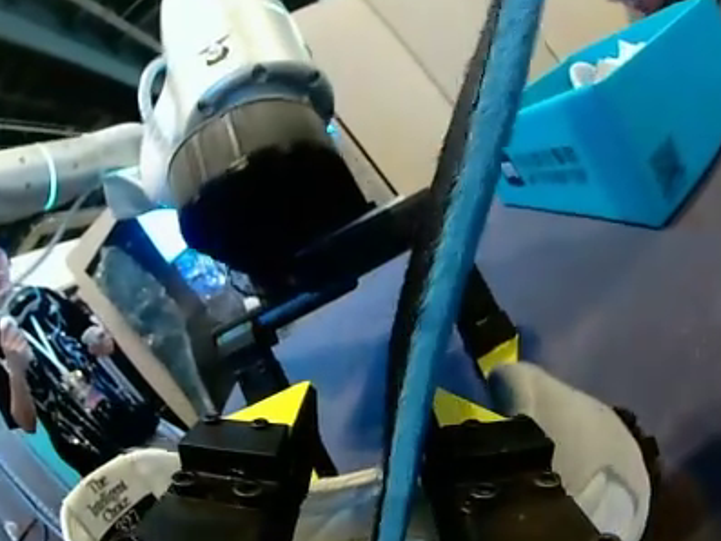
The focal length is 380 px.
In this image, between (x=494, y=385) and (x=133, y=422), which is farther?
(x=133, y=422)

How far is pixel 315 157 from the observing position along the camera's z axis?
13.0 cm

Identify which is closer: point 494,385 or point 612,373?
point 494,385

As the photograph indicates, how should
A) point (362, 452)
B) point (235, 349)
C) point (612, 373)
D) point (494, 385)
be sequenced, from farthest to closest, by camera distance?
1. point (362, 452)
2. point (612, 373)
3. point (235, 349)
4. point (494, 385)

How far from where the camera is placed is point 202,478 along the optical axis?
73 millimetres

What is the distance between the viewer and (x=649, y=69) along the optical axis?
0.23 meters

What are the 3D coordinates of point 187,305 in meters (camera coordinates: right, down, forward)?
(-1.063, 0.230, 2.189)

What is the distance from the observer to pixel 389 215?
0.544ft

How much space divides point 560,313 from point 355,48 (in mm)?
1954

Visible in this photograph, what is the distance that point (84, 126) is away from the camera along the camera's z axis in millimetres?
4211

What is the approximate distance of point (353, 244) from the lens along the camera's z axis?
169 mm

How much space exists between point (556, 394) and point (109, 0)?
16.702 ft

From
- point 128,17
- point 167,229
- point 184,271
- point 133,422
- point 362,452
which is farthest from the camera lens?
point 128,17

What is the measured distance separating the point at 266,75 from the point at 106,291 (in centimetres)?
266.8

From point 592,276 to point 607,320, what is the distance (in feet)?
0.21

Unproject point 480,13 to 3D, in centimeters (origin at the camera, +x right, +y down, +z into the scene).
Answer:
(72.4, -154.1, 184.7)

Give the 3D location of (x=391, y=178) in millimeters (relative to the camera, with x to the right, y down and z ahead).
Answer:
(154, -458, 1871)

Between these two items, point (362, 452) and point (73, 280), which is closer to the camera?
point (362, 452)

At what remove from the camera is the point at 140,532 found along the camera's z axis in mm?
52

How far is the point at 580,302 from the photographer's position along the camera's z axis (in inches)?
11.21

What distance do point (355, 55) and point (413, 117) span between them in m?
0.46

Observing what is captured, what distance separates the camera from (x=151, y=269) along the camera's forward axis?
85.13 inches

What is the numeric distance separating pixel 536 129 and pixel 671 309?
24.2cm
